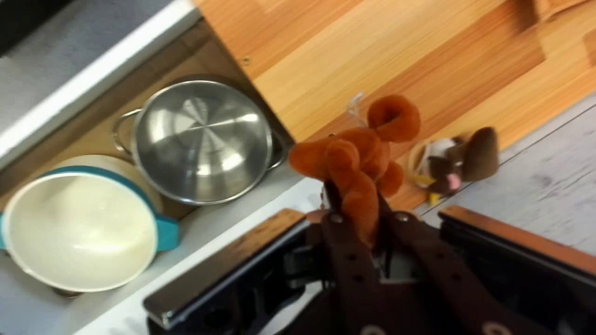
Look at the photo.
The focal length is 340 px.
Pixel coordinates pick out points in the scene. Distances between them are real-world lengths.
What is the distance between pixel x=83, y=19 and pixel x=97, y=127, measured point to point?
55.7 cm
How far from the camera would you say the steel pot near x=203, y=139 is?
32.7 cm
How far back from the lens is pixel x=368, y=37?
25.1 cm
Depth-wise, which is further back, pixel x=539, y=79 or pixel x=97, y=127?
pixel x=97, y=127
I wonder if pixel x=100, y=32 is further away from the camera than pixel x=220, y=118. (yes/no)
yes
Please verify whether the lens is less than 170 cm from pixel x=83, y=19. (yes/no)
yes
